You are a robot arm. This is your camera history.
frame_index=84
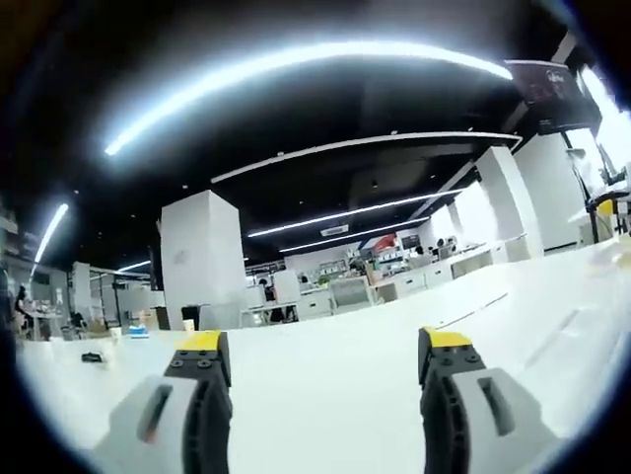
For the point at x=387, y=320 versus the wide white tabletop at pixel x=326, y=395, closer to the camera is the wide white tabletop at pixel x=326, y=395.
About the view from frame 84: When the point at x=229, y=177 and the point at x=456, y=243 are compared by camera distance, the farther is the point at x=456, y=243.
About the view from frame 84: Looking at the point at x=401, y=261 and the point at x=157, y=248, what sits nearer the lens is the point at x=157, y=248.
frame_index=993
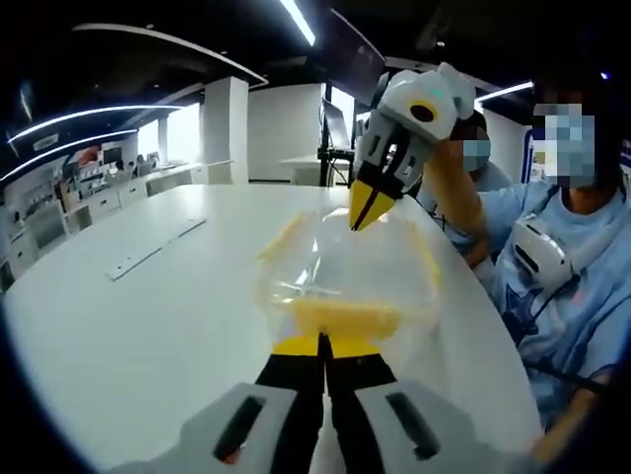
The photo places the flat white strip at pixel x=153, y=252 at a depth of 0.3m.
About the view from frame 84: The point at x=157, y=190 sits 2.6m from the camera.
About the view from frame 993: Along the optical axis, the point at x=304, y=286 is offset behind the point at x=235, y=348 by 0.1m.
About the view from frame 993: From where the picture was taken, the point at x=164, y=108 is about 3.9m away.
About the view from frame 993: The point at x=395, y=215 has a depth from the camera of 0.5m.
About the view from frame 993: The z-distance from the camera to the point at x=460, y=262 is 0.3m.
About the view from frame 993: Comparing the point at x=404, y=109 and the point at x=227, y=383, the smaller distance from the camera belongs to the point at x=227, y=383.
